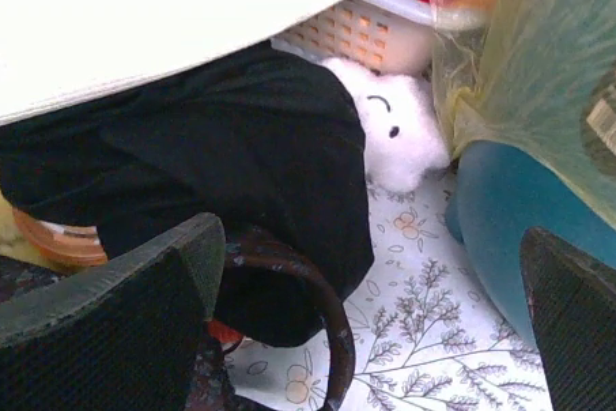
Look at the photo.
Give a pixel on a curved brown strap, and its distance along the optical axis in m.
column 337, row 339, 0.20 m

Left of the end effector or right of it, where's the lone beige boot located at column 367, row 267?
Lone beige boot not found.

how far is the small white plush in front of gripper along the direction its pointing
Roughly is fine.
About 0.13 m.

